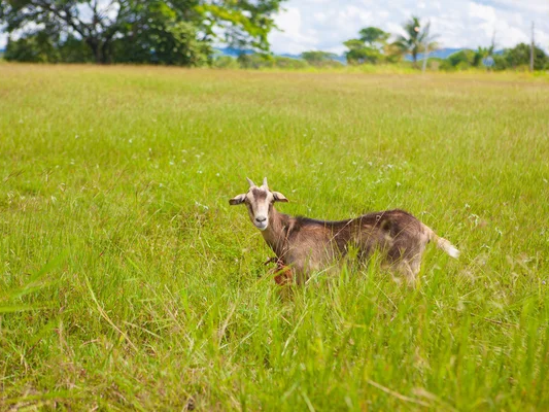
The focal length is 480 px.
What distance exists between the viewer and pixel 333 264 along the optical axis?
3.53 m

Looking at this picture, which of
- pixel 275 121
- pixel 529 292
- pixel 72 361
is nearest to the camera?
pixel 72 361

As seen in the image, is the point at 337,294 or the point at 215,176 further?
the point at 215,176

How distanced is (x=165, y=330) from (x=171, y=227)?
1.63m

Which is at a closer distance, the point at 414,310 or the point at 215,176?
the point at 414,310

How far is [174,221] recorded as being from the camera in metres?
4.45

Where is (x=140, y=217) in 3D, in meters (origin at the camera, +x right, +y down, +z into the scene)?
(-1.15, 0.10, 4.09)

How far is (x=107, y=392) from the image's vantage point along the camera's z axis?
6.82 ft

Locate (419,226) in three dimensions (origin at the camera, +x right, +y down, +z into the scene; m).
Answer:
(1.09, 0.15, 3.58)

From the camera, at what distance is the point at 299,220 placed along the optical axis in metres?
3.81

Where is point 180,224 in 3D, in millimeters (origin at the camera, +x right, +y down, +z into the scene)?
(-862, 166, 4377)

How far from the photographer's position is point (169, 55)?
125 feet

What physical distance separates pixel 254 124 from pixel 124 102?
180 inches

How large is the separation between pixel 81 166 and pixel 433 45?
77.9 metres

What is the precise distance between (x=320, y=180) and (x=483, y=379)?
365 centimetres

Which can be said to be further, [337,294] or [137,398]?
[337,294]

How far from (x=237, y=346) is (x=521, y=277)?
200 centimetres

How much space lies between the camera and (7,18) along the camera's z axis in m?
38.3

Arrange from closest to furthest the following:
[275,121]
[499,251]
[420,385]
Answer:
[420,385] < [499,251] < [275,121]

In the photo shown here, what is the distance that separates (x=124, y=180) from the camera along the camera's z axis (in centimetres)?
563

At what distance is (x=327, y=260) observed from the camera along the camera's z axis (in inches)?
142

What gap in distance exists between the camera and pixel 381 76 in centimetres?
2999

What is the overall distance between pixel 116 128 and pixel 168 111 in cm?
235
